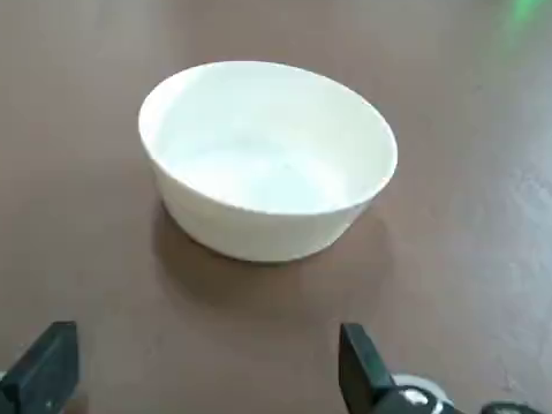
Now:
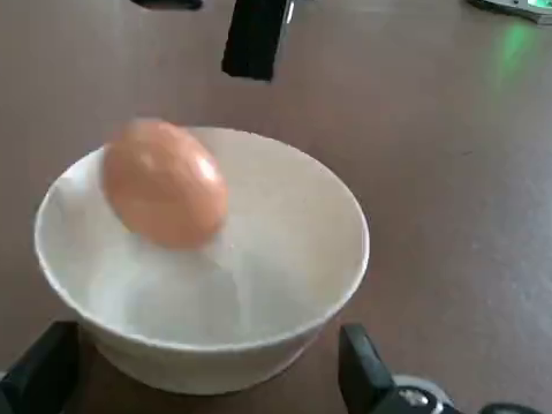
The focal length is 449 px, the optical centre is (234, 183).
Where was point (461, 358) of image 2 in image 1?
[468, 229]
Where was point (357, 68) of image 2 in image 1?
[383, 13]
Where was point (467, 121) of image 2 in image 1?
[480, 63]
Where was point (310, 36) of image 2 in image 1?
out of view
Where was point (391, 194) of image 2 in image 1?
[415, 116]
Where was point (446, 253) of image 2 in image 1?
[459, 161]
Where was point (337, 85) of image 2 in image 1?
[366, 27]
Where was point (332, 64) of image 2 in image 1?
[360, 8]
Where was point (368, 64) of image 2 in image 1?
[393, 9]
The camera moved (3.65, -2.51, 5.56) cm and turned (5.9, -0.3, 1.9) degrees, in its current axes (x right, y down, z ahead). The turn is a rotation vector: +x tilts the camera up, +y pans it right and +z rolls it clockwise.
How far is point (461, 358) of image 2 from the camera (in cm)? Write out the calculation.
In image 1: (468, 229)
Lens distortion: small
Corrected for the turn = (468, 229) rotated by (-5.9, 0.3, -1.9) degrees = (477, 269)
Parallax in y = 269 - 358 = -89 px
Pixels from centre = 269 - 183 = 86 px
Depth = (focal length * move down - pixels from centre * move ahead) / parallax = (449 * (-2.51) - 86 * 5.56) / (-89) = (-1126.99 - 478.16) / (-89) = -1605.15 / (-89) = 18.0 cm
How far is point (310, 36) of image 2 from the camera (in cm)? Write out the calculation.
In image 1: out of view, so can't triangulate
Estimated depth ≈ 49.9 cm
